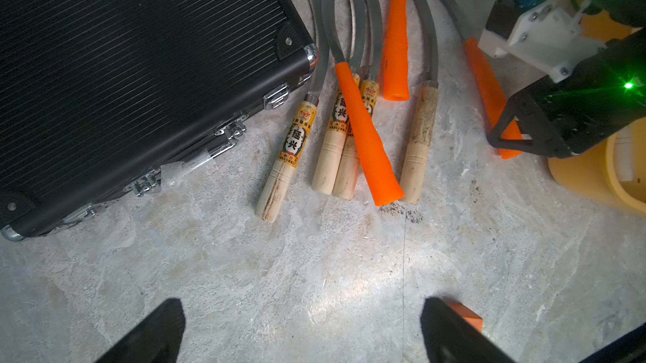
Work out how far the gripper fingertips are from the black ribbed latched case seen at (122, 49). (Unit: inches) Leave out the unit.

9

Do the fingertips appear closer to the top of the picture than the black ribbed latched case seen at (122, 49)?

no

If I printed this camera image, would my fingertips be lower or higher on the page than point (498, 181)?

lower

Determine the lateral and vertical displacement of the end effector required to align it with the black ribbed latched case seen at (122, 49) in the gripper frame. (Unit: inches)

left by 6, then up by 3

